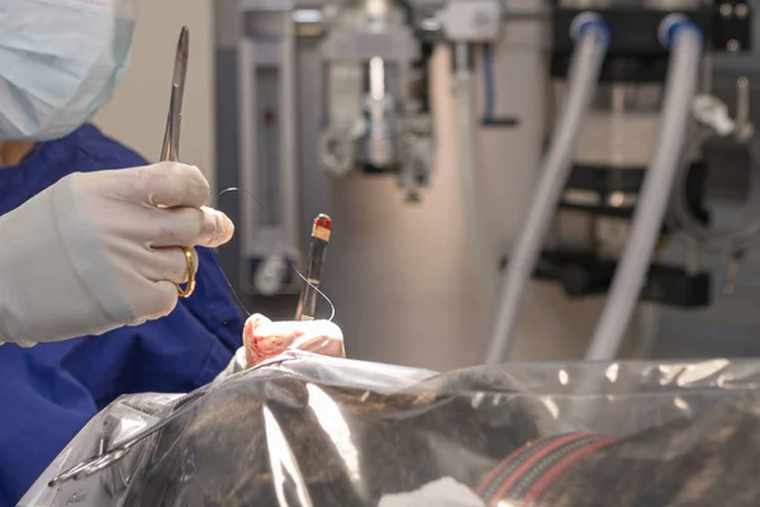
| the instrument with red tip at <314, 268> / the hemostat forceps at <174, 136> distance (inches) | 5.0 |
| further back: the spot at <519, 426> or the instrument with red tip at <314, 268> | instrument with red tip at <314, 268> |
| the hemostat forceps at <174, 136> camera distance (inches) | 35.2 |
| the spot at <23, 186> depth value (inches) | 45.5 |
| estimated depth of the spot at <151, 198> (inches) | 34.2 |
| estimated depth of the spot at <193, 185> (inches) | 34.5 |
